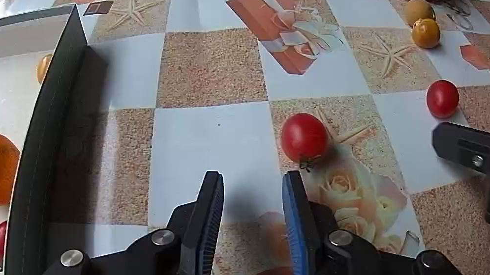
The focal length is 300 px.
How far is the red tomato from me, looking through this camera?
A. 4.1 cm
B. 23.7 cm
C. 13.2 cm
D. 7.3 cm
C. 13.2 cm
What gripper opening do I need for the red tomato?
2.3 cm
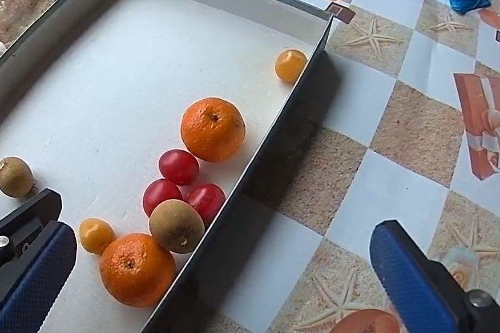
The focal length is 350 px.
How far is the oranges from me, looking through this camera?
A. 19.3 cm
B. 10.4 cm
A. 19.3 cm
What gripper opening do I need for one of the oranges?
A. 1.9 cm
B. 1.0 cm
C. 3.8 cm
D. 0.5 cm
C. 3.8 cm
